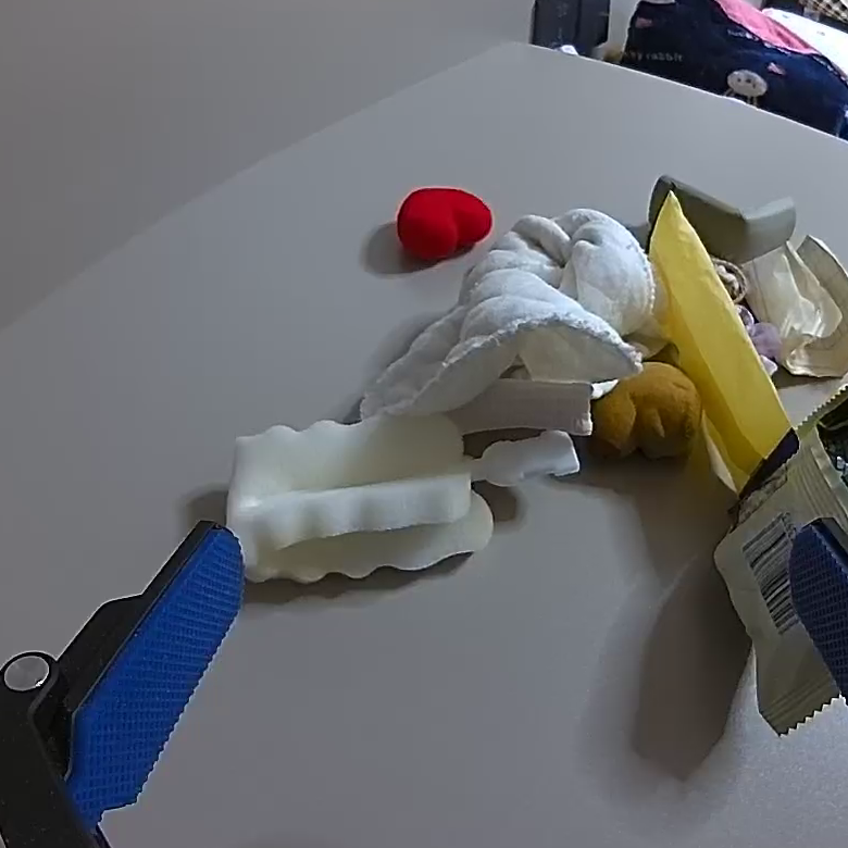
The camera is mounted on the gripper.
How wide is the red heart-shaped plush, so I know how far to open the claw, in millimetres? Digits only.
48

